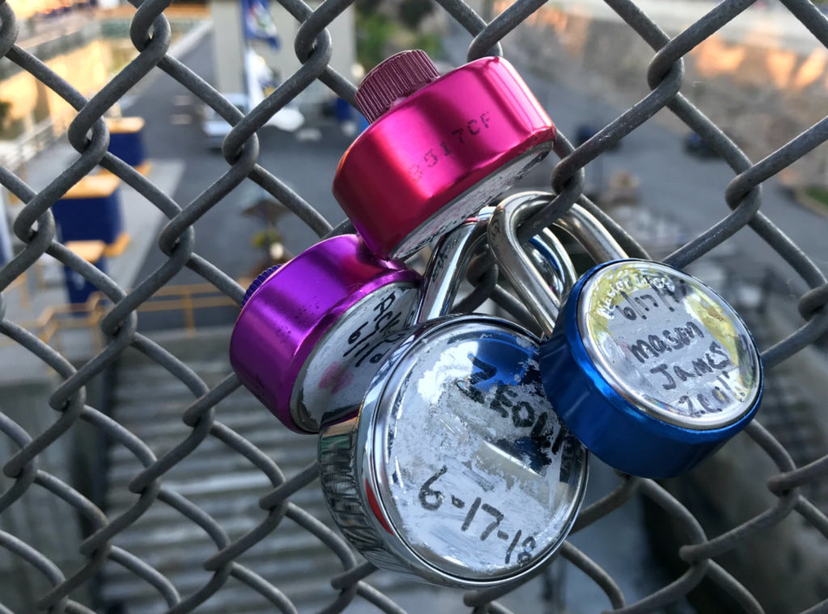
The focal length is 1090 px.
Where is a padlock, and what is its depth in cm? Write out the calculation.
Position in the image: (455, 447)
Opposite edges: (448, 584), (468, 224)
Size in the image = √((468 − 448)² + (584 − 224)²) = 361 px
Real size ≈ 7.4 cm
Depth = focal length × real size ÷ size in the image = 1090 × 7.4 ÷ 361 = 22.3 cm
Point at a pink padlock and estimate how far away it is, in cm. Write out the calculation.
Position in the image: (437, 148)
Opposite edges: (348, 216), (522, 80)
Size in the image = √((522 − 348)² + (216 − 80)²) = 221 px
Real size ≈ 4.4 cm
Depth = focal length × real size ÷ size in the image = 1090 × 4.4 ÷ 221 = 21.7 cm
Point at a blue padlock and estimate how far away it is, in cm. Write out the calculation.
Position in the image: (635, 351)
Opposite edges: (501, 204), (722, 443)
Size in the image = √((722 − 501)² + (443 − 204)²) = 326 px
Real size ≈ 6.6 cm
Depth = focal length × real size ÷ size in the image = 1090 × 6.6 ÷ 326 = 22.1 cm
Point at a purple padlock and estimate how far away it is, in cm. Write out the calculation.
Position in the image: (319, 329)
Opposite edges: (259, 398), (381, 261)
Size in the image = √((381 − 259)² + (398 − 261)²) = 183 px
Real size ≈ 4.1 cm
Depth = focal length × real size ÷ size in the image = 1090 × 4.1 ÷ 183 = 24.4 cm
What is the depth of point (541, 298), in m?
0.24
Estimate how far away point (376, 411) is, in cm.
21.7
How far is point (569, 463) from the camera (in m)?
0.23
